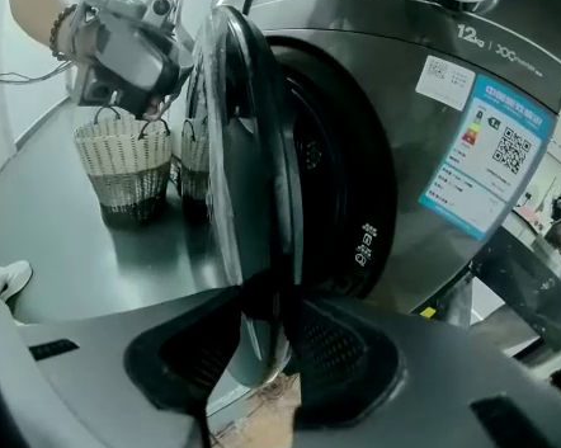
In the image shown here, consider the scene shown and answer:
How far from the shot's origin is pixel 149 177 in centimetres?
63.9

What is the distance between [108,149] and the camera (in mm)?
467

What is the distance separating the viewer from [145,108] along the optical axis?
141mm

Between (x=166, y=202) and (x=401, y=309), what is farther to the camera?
(x=166, y=202)

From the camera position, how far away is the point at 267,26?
174 mm

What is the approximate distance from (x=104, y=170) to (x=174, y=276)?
459 mm

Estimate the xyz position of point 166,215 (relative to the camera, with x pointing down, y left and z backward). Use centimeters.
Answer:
(-2.9, 53.5, -82.2)

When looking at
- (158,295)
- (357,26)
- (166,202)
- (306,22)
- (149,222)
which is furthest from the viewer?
(166,202)

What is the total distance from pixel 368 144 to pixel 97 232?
1001 mm

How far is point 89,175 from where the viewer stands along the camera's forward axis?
50.4 cm

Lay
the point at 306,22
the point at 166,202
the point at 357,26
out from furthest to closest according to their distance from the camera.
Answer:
the point at 166,202, the point at 306,22, the point at 357,26

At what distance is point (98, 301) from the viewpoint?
18.98 inches

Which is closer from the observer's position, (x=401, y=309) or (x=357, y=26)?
(x=357, y=26)

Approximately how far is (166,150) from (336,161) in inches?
28.25

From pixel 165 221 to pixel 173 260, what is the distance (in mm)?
227

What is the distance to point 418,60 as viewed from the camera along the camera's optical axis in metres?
0.101

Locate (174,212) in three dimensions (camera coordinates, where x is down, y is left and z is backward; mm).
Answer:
(-44, 508, -846)

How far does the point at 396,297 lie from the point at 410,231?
8.2 centimetres

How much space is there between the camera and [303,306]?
8.7cm

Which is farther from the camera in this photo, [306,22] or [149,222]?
[149,222]

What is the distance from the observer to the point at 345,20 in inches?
4.67

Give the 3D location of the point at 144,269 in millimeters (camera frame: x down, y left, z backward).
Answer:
(184, 494, -613)

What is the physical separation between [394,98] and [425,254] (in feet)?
0.454
